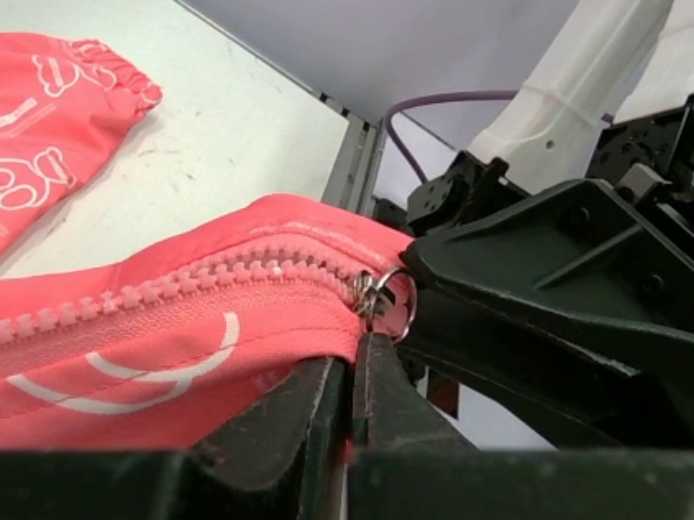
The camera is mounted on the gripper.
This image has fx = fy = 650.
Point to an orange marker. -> I can't see the orange marker here.
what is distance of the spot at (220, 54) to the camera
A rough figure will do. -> about 65 cm
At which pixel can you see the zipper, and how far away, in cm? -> (112, 314), 13 cm
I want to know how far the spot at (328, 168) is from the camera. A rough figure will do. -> about 64 cm
